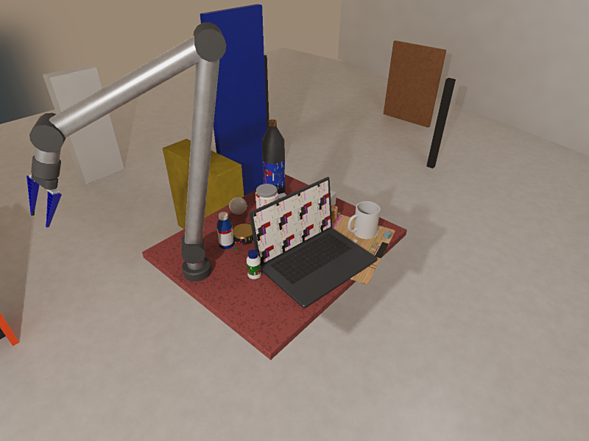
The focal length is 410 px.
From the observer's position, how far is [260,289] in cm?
125.0

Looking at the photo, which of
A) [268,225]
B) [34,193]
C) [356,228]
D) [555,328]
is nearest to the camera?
[34,193]

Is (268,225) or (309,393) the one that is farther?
(309,393)

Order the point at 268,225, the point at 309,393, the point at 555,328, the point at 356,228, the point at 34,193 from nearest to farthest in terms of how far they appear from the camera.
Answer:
the point at 34,193
the point at 268,225
the point at 356,228
the point at 309,393
the point at 555,328

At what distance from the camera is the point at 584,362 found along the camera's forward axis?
205.9 centimetres

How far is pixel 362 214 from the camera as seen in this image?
139.2 centimetres

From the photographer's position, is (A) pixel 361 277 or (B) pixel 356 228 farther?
(B) pixel 356 228

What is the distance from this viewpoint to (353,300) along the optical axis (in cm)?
239.0

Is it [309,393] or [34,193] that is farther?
[309,393]

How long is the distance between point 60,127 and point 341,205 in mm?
1005

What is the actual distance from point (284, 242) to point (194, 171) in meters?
0.406

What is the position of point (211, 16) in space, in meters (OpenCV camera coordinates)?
(-0.423, -1.044, 2.088)

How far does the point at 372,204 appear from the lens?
144.7 cm

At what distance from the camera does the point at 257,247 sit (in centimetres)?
127.4

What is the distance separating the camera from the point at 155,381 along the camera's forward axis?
196.2 centimetres

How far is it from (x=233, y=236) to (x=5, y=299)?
71.32 inches

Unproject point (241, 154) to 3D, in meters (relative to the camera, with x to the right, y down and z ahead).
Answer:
(-0.343, -0.429, 2.660)

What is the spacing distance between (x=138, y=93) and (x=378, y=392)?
166.0 cm

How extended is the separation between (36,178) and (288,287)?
72.9 cm

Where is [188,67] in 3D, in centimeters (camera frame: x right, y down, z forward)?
(-24.2, -34.9, 93.0)

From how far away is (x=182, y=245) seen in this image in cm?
122.3

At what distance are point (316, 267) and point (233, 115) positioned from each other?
1.469m

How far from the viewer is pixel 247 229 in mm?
1432
